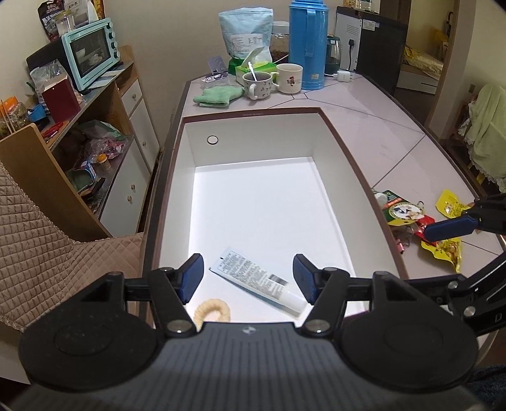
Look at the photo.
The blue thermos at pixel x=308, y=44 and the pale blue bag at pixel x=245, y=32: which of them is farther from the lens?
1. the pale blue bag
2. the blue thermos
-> 1
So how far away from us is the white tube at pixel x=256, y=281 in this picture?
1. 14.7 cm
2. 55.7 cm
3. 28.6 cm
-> 3
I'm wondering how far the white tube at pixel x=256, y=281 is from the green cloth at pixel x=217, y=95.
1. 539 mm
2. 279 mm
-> 1
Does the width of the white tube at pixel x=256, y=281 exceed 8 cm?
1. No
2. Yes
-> 1
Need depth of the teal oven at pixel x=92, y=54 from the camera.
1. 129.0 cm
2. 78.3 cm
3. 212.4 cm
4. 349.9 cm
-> 2
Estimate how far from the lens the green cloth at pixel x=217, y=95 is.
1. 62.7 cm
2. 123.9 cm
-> 1
